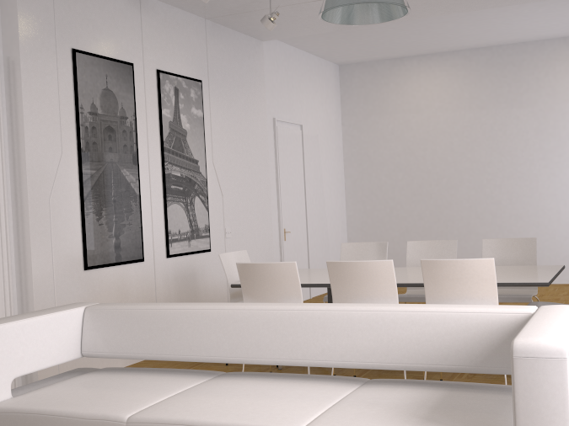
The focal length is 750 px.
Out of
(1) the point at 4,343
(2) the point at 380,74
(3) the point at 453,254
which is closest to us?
(1) the point at 4,343

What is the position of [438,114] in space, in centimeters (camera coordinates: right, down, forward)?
(233, -148, 1116)

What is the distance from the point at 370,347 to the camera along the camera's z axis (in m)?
3.19

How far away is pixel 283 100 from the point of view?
9.96m

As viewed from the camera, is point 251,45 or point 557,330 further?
point 251,45

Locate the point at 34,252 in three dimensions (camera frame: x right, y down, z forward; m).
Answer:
(-1.84, 0.29, 5.63)

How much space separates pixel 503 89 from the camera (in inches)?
423

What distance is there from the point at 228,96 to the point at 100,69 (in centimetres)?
215

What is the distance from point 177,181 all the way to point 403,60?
5.38 metres

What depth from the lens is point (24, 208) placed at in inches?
221

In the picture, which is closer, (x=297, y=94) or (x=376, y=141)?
(x=297, y=94)

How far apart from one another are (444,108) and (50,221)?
6.97 m

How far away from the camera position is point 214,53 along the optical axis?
8.08 metres

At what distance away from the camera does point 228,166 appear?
825cm

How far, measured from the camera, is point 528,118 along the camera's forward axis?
10600mm

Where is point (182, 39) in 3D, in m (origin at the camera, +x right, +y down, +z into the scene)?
(-1.01, -1.73, 7.52)

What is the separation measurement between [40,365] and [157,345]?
21.6 inches

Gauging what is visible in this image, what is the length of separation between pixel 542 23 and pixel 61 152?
6479mm

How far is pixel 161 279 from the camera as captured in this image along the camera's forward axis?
23.1ft

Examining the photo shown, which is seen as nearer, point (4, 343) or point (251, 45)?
point (4, 343)

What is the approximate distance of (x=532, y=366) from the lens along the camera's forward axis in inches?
90.7

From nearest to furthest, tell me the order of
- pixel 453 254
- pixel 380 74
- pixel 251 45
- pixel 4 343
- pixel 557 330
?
pixel 557 330, pixel 4 343, pixel 453 254, pixel 251 45, pixel 380 74

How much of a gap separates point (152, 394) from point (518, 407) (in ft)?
5.37
